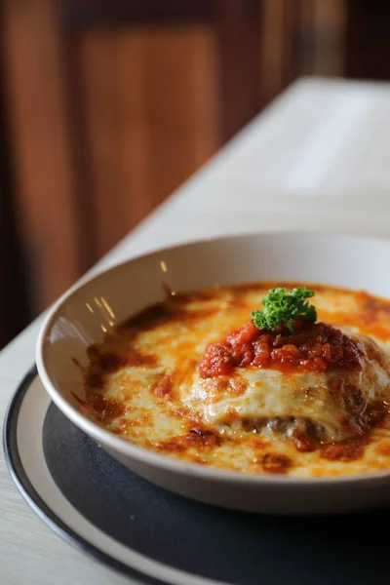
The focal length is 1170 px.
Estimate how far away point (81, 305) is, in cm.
50.6
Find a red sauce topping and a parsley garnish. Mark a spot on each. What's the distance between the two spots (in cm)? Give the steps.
Red sauce topping: pixel (282, 350), depth ≈ 45.9 cm
Parsley garnish: pixel (285, 308), depth ≈ 46.7 cm
Gap in the image plane ≈ 1.6 cm
Depth gap = 46.7 - 45.9 = 0.8 cm
Straight-line distance = sqrt(gap in the image plane^2 + depth gap^2) = sqrt(1.6^2 + 0.8^2) = 1.8 cm
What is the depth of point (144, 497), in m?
0.418
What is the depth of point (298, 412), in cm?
43.9
